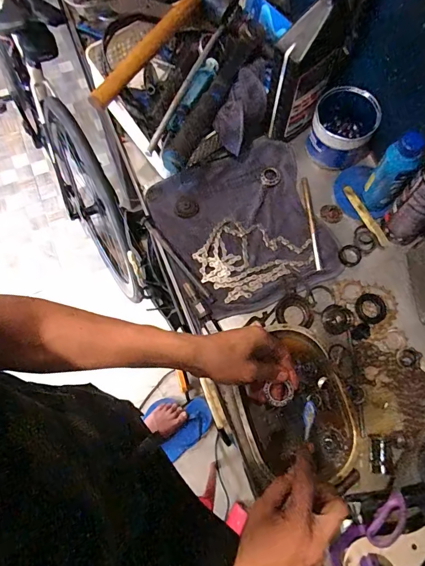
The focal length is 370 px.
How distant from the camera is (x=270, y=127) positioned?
2.143 ft

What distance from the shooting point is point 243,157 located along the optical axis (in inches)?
26.07

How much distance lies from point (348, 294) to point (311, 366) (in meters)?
0.136

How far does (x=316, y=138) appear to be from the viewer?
2.048 feet

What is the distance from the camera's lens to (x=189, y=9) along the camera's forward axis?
0.642 meters

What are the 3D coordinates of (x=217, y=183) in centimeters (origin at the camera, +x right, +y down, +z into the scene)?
(0.8, -17.4, 64.7)

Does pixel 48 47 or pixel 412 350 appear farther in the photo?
pixel 48 47

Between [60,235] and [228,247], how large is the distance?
1.155 meters

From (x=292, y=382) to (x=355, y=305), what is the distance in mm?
191

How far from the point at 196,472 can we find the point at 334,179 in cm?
105.3

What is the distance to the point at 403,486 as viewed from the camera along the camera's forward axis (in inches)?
19.49

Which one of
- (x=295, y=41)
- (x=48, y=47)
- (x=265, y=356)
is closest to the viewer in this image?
(x=265, y=356)

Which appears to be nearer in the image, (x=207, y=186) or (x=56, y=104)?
(x=207, y=186)

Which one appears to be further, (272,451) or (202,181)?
(202,181)

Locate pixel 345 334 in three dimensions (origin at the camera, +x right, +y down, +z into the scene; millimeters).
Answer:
(204, 79, 569)

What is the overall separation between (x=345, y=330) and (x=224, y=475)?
3.006 feet

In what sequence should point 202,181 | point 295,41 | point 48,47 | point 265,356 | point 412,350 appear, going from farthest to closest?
point 48,47 → point 202,181 → point 412,350 → point 295,41 → point 265,356

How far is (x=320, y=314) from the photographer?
0.577m

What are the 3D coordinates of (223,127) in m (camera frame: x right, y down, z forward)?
(0.018, -0.249, 0.592)

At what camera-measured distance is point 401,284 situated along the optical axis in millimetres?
596

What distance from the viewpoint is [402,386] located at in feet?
1.817

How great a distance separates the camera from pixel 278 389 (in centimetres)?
47.5

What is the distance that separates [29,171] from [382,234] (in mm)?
1517
